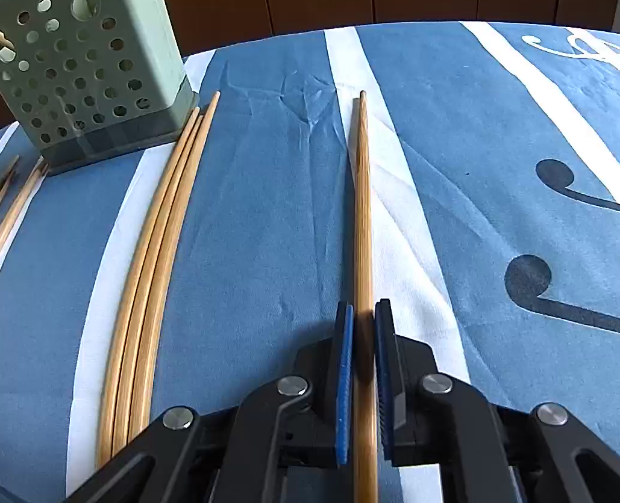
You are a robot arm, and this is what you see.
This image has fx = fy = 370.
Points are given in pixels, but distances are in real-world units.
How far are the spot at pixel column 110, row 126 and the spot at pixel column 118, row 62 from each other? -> Just about 4.8 centimeters.
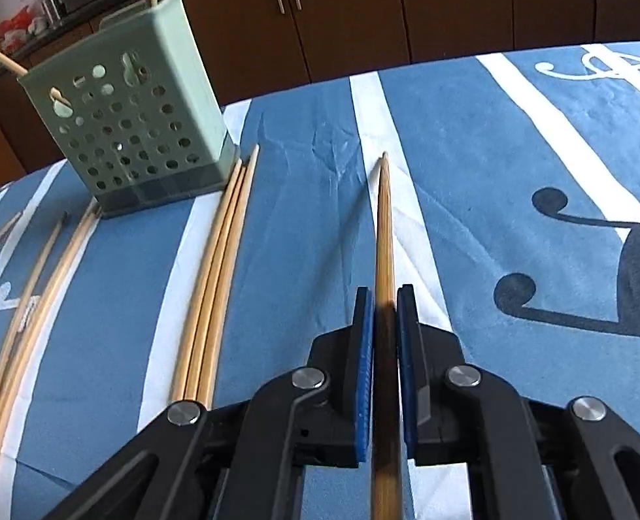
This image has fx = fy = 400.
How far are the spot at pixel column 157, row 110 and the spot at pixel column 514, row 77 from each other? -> Just about 30.0 centimeters.
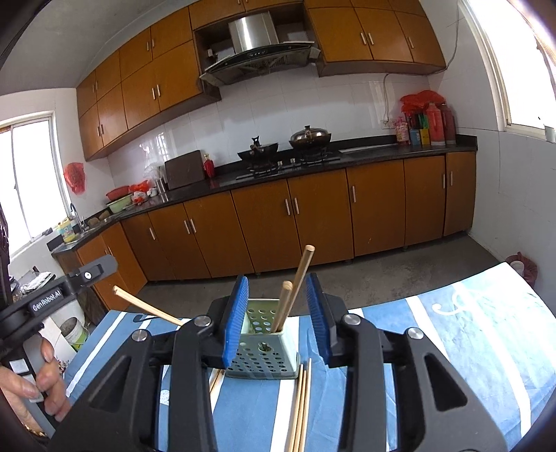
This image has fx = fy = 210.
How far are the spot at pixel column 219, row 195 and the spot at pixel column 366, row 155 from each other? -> Just about 104.4 centimeters.
